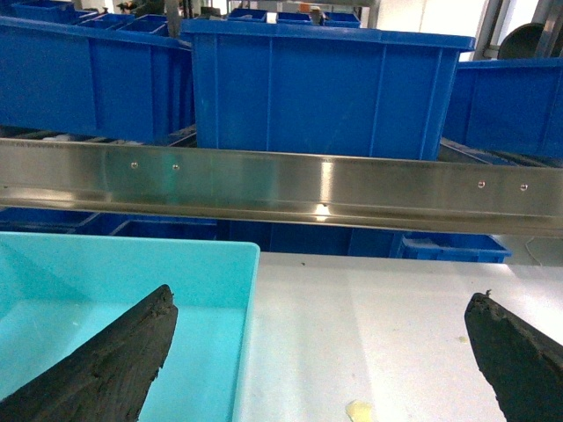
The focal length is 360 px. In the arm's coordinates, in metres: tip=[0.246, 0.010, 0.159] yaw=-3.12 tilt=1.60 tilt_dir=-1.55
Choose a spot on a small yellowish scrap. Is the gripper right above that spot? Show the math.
Small yellowish scrap: pixel (360, 410)
Going straight down, the gripper lands: below the picture
Error right in the picture ≈ 0.071 m
Error up in the picture ≈ 0.139 m
Picture right, in the arm's axes = (cos(yaw), sin(yaw)) = (cos(-3.12), sin(-3.12)) = (-1.000, -0.022)
Picture up, in the arm's axes = (-sin(yaw), cos(yaw)) = (0.022, -1.000)
Move = error right * picture right + error up * picture up = 0.071 * (-1.000, -0.022) + 0.139 * (0.022, -1.000) = (-0.068, -0.141) m
Target = tip + move = (0.246, 0.010) + (-0.068, -0.141) = (0.178, -0.131) m
Length of the move = sqrt((-0.068)^2 + (-0.141)^2) = 0.157 m
Lined up (within 0.02 m)? 0.157 >= 0.02, so no
